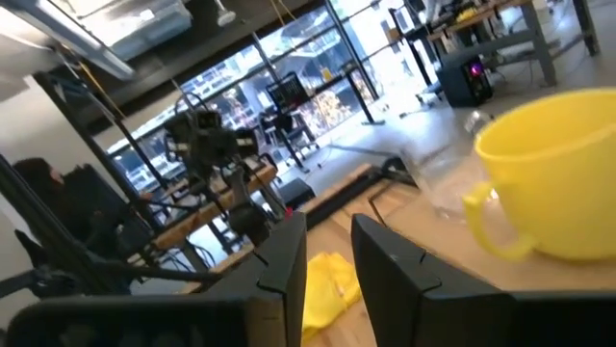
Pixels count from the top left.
[request] Is the yellow mug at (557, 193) inside 200 millimetres of the manipulator's finger tips?
[reply] Yes.
